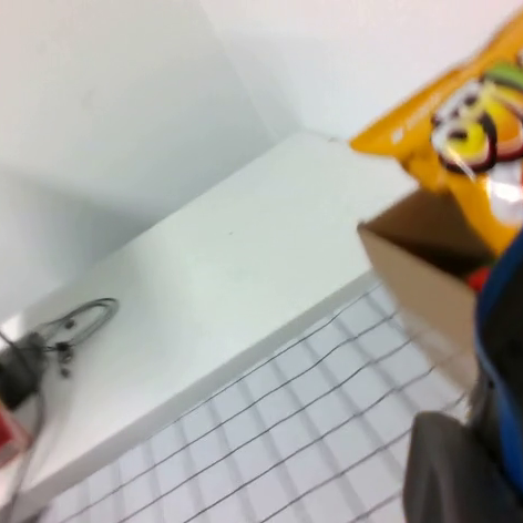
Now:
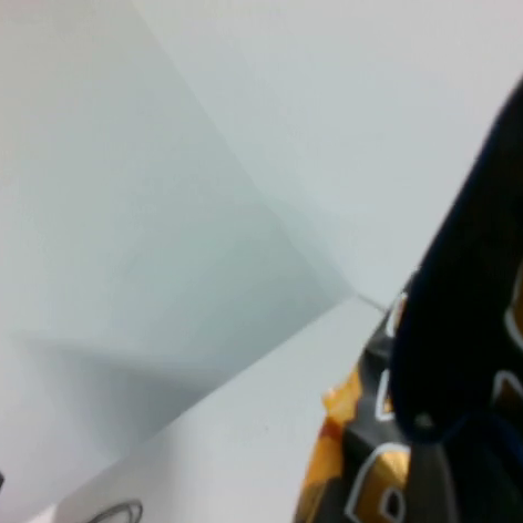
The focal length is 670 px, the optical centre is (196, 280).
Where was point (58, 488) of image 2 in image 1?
[22, 297]
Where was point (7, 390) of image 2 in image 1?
out of view
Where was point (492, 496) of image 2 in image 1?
on the gripper
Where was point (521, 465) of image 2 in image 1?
on the gripper
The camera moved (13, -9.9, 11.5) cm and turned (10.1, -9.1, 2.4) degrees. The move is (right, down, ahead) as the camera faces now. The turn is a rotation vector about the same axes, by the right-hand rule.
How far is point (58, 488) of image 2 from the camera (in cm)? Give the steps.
In image 1: (22, 297)
Lens distortion: small
Corrected for the turn = (22, 297) rotated by (-10.1, 9.1, -2.4) degrees = (133, 420)
Shift in x = 133 - 58 = 75 px
Pixels from centre = 133 - 196 = -63 px
Depth = (focal length × move right - pixels from centre × move ahead) / shift = (670 × 13 - (-63) × 11.5) / 75 = (8710 - (-724.5)) / 75 = 9434.5 / 75 = 125.8 cm
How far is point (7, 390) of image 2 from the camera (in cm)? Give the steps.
In image 1: out of view, so can't triangulate
Depth by eye ≈ 118.8 cm
